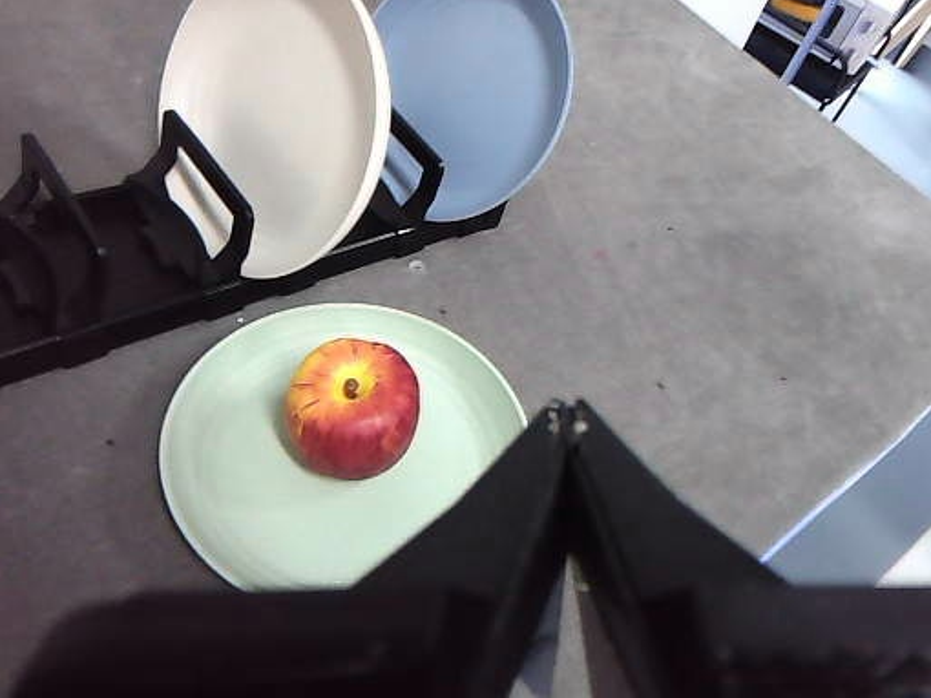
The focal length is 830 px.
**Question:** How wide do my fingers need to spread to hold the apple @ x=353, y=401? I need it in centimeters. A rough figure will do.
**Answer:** Roughly 7 centimeters.

